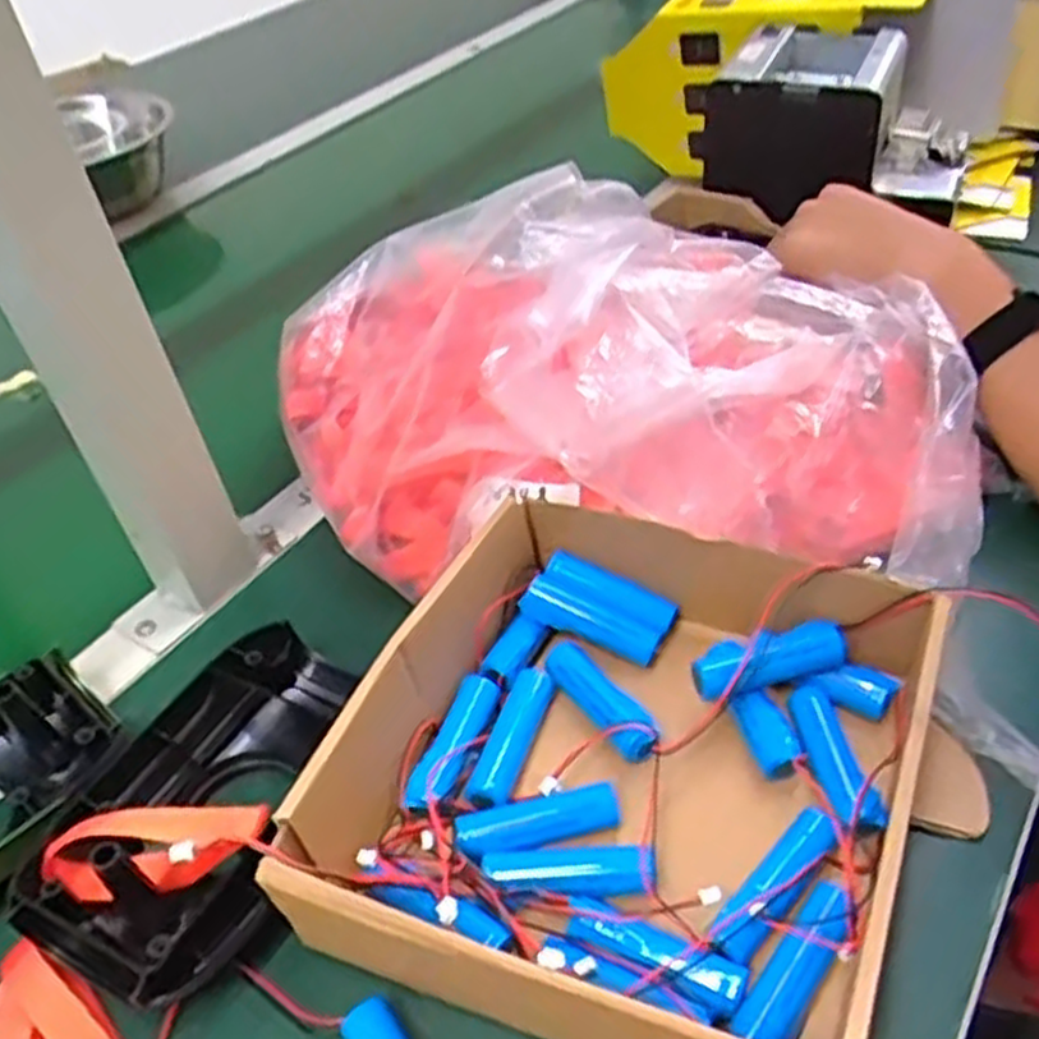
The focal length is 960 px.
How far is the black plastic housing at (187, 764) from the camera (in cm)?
40.6
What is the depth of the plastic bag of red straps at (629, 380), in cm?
51.0
